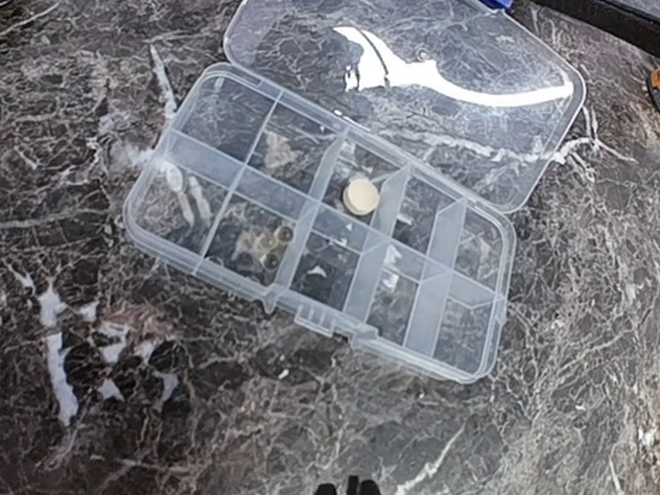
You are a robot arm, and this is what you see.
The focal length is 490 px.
point (611, 398) camera depth ... 20.0 cm
distance from point (61, 75) to point (238, 460) ... 13.8 cm
measured depth of point (612, 292) ... 22.0 cm
depth at point (77, 185) ... 13.5 cm
